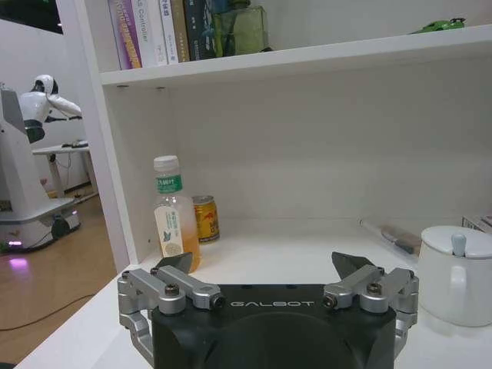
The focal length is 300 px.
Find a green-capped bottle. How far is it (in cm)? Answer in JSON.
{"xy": [172, 223], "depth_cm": 49.7}
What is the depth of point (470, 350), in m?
0.33
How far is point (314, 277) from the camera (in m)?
0.48
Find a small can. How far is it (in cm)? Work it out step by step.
Pixel: (205, 218)
Edges: (203, 196), (210, 241)
Size in pixels = √((210 - 203)² + (241 - 196)²) = 46 px
Actual size ≈ 9.4 cm
Depth = focal length · actual size / size in pixels = 300 · 9.4 / 46 = 61.3 cm
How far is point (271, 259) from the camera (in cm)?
55.2
